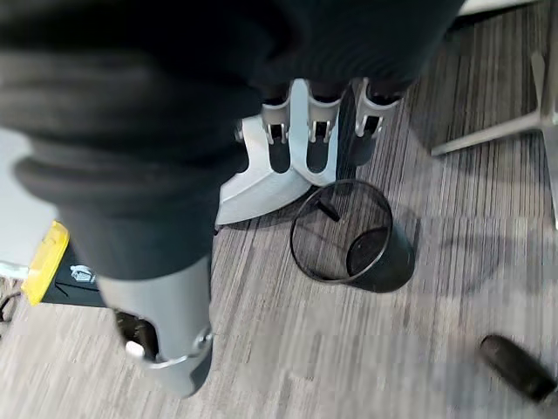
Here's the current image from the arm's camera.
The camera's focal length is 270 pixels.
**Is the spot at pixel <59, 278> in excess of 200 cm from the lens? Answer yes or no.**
No.

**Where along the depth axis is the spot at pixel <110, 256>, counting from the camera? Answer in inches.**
Estimated at 2.4 in.

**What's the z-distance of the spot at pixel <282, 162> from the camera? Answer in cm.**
The depth is 22.1 cm.

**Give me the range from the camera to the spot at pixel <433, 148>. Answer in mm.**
707 mm.

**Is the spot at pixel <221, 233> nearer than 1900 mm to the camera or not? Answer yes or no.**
Yes.

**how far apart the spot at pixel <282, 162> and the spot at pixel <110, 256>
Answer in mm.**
About 176 mm.

